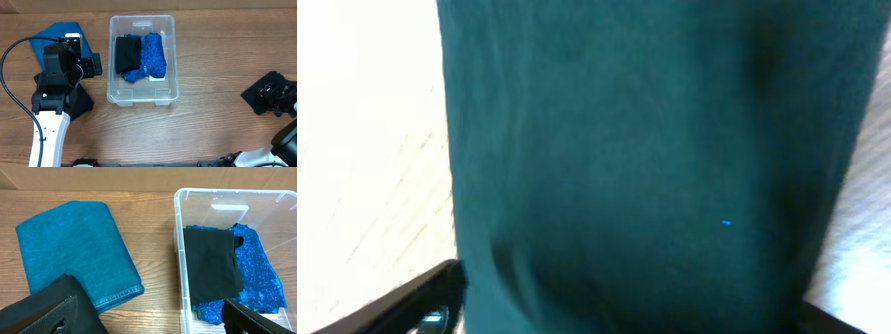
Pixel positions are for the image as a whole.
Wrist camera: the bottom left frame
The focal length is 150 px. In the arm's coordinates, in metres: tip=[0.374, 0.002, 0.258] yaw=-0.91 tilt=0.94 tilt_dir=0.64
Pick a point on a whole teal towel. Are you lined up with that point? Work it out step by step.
Whole teal towel: pixel (74, 255)
Where the gripper would land if lowered vertically: (145, 322)
Offset right in the picture ≈ -0.164 m
Offset up in the picture ≈ 0.135 m
Picture right, in the arm's axes = (cos(yaw), sin(yaw)) = (cos(-0.91), sin(-0.91)) = (0.614, -0.790)
Picture up, in the arm's axes = (-sin(yaw), cos(yaw)) = (0.790, 0.614)
Move = offset right × picture right + offset up × picture up = -0.164 × (0.614, -0.790) + 0.135 × (0.790, 0.614) = (0.006, 0.212) m
Target = tip + move = (0.374, 0.002) + (0.006, 0.212) = (0.380, 0.214) m
Distance to move = √(0.006² + 0.212²) = 0.212 m
Lined up (within 0.02 m)? 0.212 ≥ 0.02, so no
